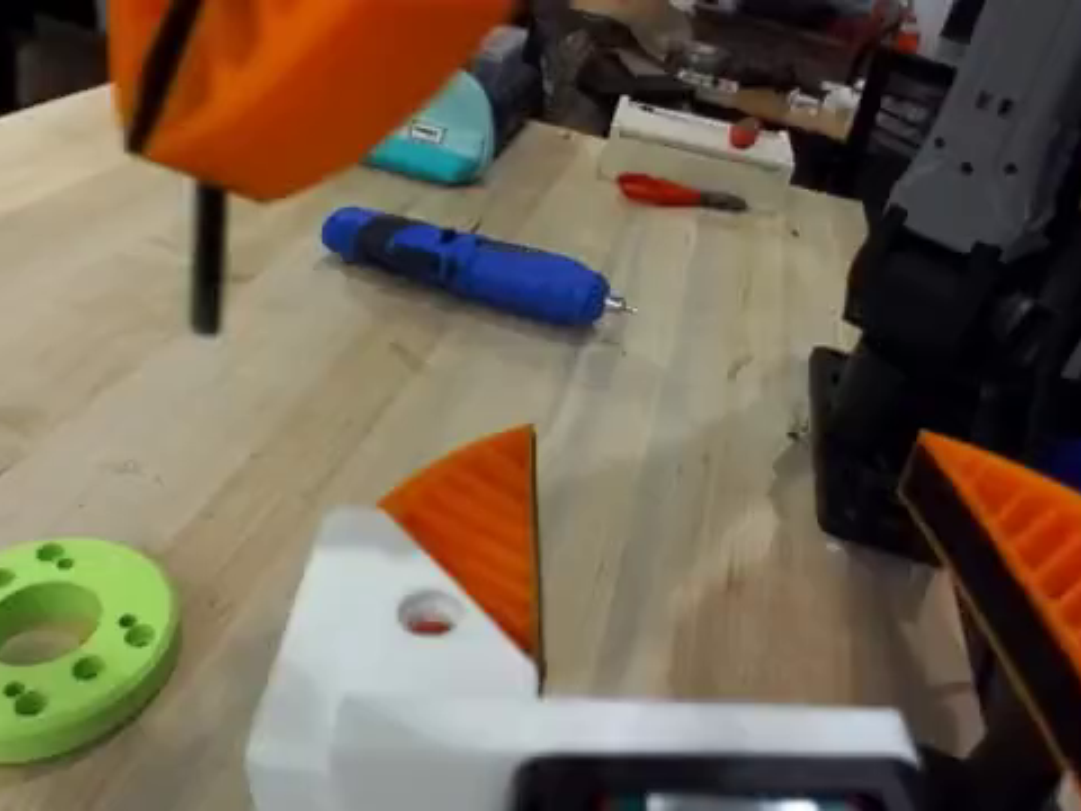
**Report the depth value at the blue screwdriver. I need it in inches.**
22.0 inches

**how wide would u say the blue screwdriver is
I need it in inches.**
1.9 inches

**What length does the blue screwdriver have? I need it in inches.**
8.8 inches

